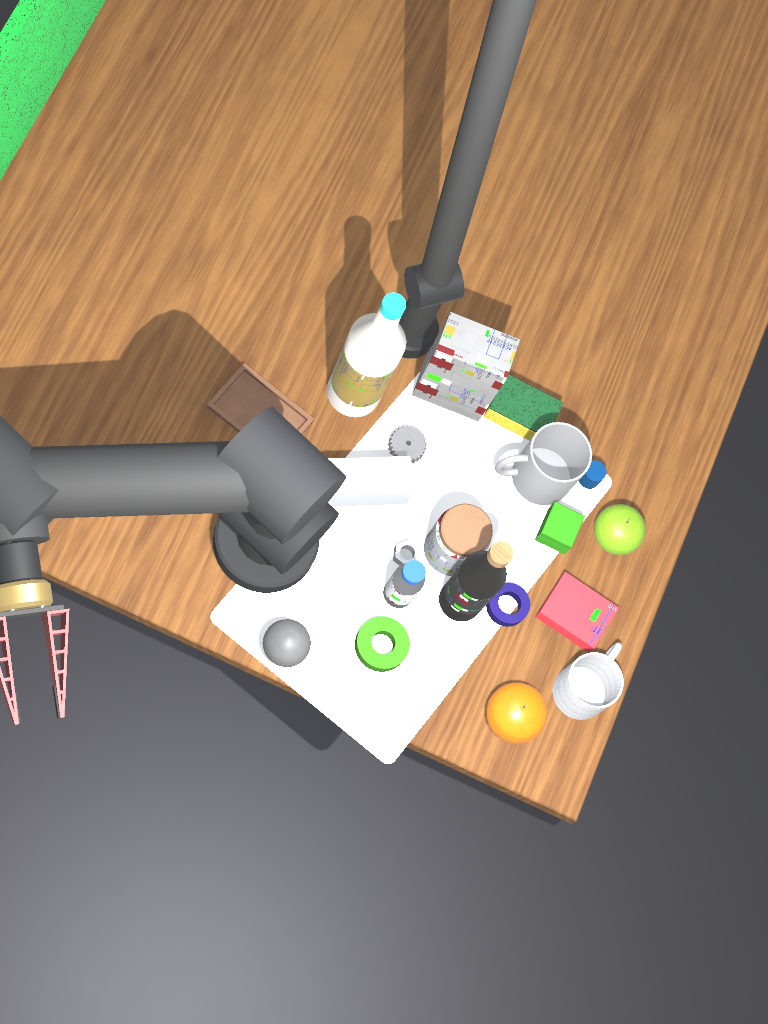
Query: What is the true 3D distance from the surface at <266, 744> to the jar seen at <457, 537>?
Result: roughly 1.00 m
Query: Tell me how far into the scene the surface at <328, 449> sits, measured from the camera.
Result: Roughly 2.50 m from the viewpoint.
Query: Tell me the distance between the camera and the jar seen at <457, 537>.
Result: About 2.38 m.
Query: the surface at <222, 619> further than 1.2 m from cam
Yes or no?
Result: Yes.
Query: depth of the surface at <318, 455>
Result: Roughly 2.05 m.
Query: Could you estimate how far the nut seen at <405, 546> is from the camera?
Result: It's roughly 2.46 m from the lens.
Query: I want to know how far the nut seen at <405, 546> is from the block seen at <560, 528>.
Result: That's roughly 0.21 m.
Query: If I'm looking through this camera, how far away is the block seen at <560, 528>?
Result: I'd estimate 2.48 m.
